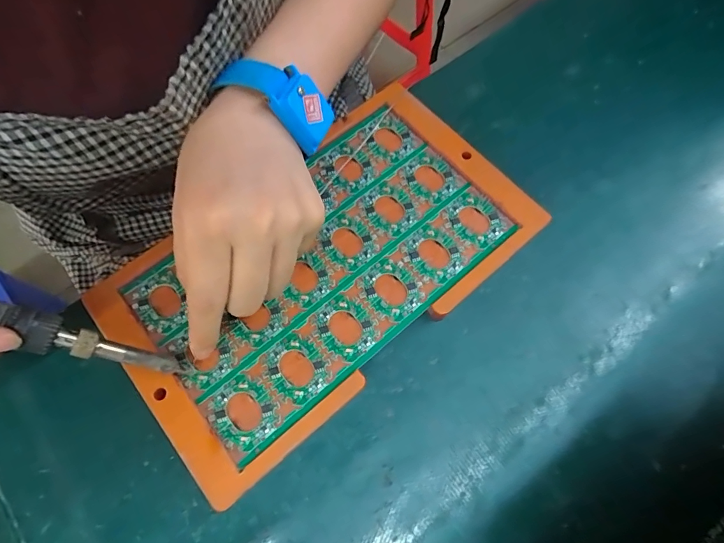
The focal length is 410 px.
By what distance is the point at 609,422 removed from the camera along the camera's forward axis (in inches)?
8.70

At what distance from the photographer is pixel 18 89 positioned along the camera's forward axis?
185 millimetres

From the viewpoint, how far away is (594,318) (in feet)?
0.788

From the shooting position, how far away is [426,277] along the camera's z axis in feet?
0.775

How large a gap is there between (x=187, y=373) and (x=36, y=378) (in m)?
0.090

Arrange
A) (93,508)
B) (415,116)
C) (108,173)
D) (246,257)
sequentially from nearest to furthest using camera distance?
(246,257) < (93,508) < (108,173) < (415,116)

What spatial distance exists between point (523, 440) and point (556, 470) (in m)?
0.020

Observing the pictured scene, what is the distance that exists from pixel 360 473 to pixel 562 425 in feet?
0.364

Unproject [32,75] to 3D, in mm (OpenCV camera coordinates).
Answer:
(-154, -91, 186)

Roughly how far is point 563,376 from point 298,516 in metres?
0.160

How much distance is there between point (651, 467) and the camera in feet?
0.697

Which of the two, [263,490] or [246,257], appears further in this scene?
[263,490]

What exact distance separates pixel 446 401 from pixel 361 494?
65 millimetres

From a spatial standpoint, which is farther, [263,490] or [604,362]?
[604,362]

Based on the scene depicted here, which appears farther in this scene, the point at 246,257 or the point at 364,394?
the point at 364,394

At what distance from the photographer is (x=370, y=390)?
0.221m

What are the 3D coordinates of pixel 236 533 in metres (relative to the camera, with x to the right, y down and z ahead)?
(-0.062, 0.130, 0.200)

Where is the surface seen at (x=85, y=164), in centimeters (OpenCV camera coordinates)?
(-14.6, -5.7, 21.1)

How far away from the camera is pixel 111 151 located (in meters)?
0.214

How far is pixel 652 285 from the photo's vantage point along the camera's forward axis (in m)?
0.245

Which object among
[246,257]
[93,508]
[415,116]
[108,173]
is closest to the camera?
[246,257]

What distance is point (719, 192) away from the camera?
0.270 m

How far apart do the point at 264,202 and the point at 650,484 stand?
0.772ft
